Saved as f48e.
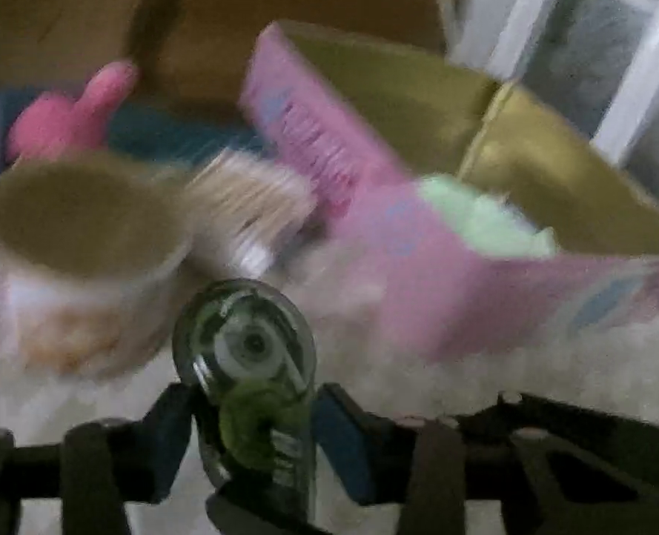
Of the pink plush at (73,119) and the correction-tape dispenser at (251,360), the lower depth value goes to the correction-tape dispenser.
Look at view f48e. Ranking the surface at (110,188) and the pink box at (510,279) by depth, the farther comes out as the pink box at (510,279).
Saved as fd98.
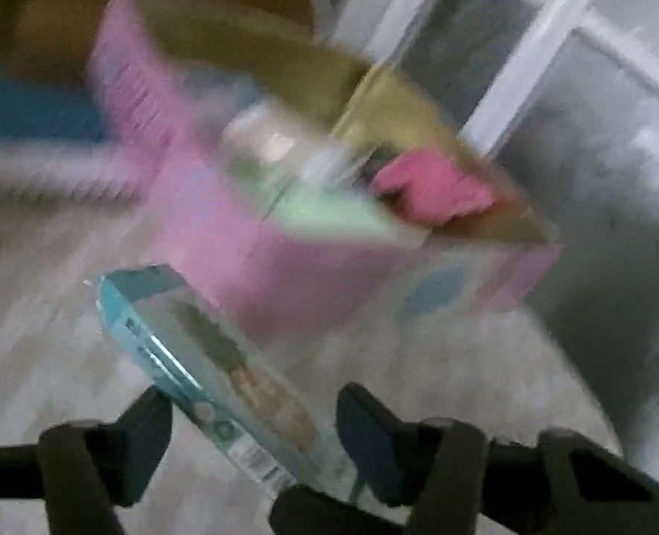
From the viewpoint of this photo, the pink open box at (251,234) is 0.216 meters away.
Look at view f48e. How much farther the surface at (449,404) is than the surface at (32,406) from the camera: 0.076 meters.
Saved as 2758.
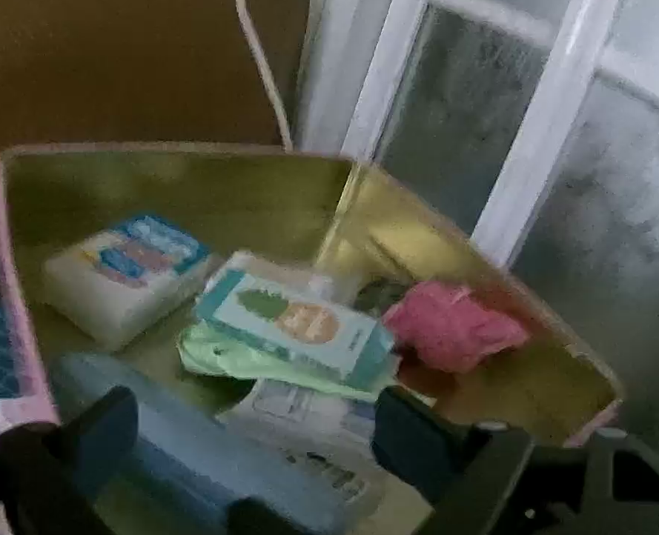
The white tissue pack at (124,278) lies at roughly 0.281 meters from the camera.
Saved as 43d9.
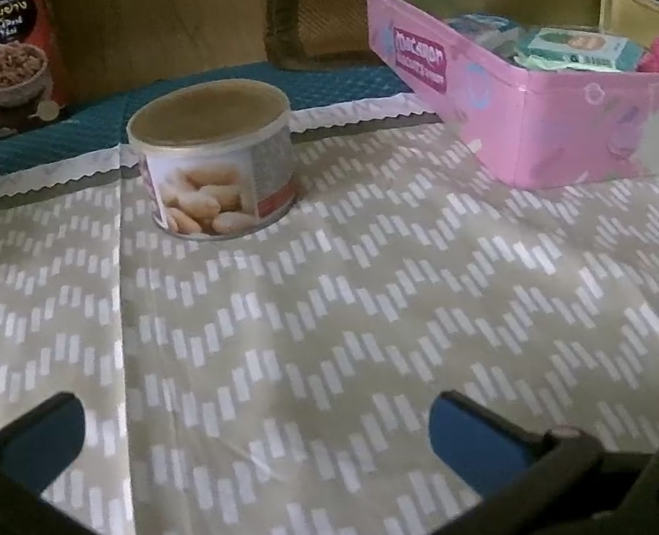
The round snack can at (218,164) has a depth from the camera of 0.233 meters.
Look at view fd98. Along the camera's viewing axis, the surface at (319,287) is 0.255 meters out.
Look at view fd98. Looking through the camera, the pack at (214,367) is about 0.130 meters away.
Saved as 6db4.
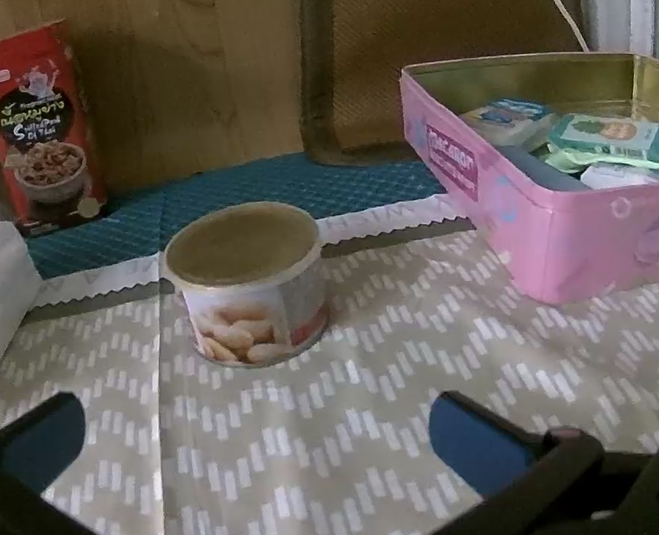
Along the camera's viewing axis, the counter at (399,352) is 0.264 meters out.
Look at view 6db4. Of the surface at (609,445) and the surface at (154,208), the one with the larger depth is the surface at (154,208).
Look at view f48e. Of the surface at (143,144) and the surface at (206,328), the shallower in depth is the surface at (206,328).
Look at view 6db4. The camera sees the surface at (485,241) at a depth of 0.342 meters.
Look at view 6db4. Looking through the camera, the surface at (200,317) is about 0.256 meters away.
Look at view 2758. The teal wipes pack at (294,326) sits 0.277 meters from the camera.
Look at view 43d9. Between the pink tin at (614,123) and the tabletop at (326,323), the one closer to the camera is the tabletop.
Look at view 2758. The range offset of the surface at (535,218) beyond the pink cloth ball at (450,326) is 0.098 meters.
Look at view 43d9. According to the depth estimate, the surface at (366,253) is 0.242 meters from the camera.
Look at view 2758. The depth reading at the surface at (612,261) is 0.367 meters.
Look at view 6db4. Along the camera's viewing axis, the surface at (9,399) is 0.253 meters out.
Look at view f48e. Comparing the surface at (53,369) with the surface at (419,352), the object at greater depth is the surface at (419,352).
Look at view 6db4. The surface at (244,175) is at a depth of 0.497 meters.
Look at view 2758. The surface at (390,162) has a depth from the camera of 0.541 meters.
